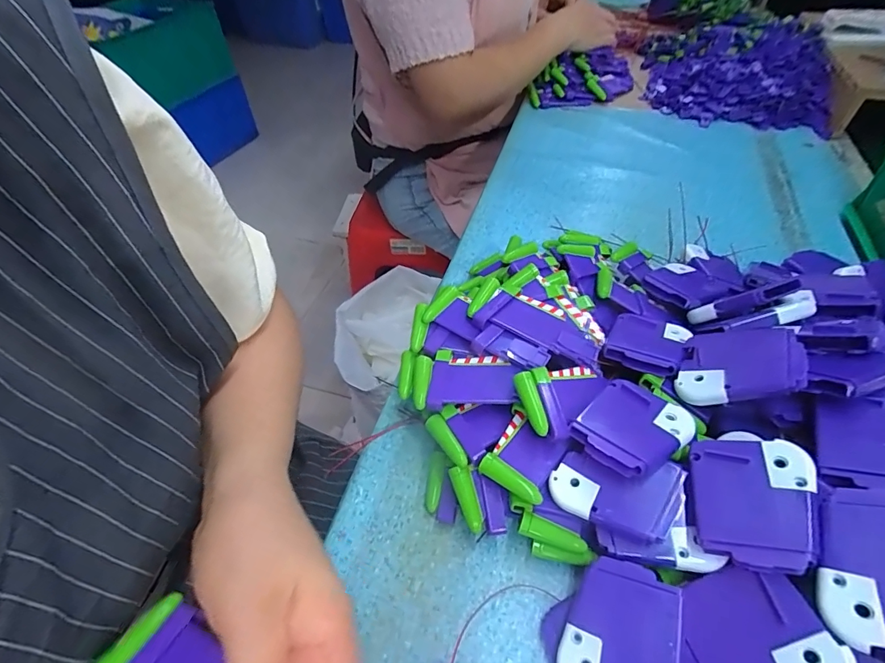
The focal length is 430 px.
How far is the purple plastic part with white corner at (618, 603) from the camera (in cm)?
20.7
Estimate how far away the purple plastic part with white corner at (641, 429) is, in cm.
24.4
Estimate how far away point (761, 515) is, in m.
0.206
